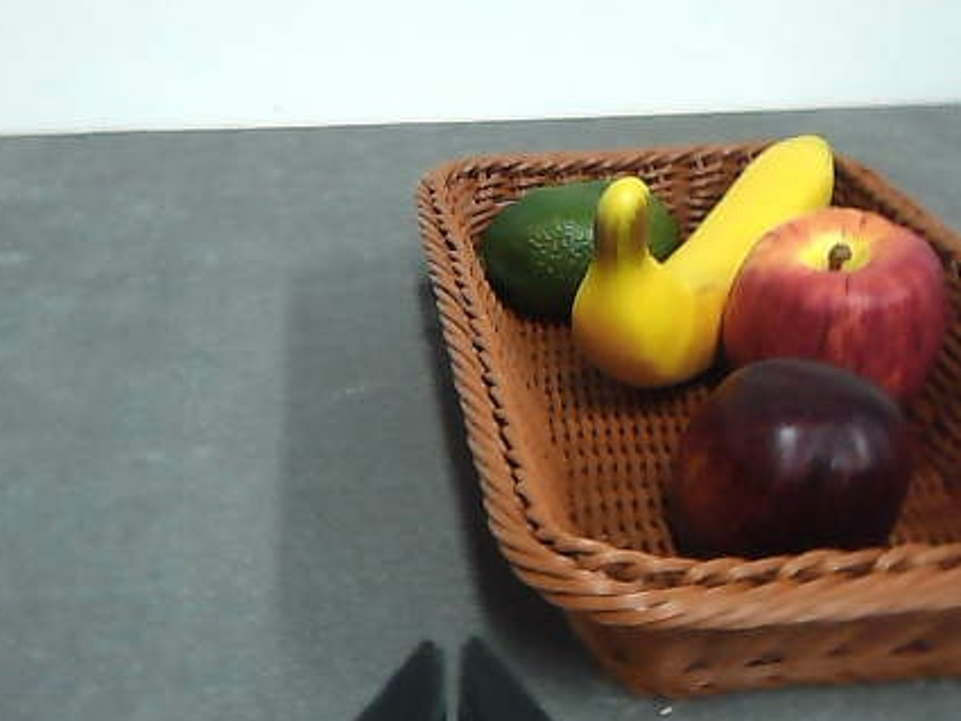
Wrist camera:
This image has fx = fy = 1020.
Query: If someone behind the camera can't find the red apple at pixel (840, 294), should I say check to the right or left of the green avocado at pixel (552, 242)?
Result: Right
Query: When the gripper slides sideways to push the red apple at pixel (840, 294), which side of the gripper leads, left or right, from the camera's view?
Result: Right
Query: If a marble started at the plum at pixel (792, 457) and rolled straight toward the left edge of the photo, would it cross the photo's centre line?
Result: Yes
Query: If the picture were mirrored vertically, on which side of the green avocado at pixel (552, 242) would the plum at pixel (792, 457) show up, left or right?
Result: Right
